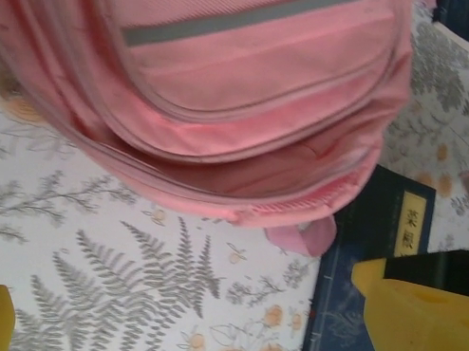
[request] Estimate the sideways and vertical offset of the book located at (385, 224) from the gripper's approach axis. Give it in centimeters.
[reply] 19.6 centimeters to the right / 13.7 centimeters down
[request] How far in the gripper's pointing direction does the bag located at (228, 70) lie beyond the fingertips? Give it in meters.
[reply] 0.156 meters
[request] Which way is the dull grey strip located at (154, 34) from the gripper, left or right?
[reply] left
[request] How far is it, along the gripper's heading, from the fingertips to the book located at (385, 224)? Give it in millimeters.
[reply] 227 millimeters
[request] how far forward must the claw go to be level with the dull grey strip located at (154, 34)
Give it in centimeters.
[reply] 14.2 centimeters
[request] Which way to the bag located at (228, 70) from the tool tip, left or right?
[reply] right
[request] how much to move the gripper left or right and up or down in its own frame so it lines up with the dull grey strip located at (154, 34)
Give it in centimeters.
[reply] 1.7 centimeters to the left / 4.7 centimeters up
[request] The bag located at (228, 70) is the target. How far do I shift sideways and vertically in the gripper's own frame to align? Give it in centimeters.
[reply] 2.6 centimeters to the right / 2.5 centimeters up
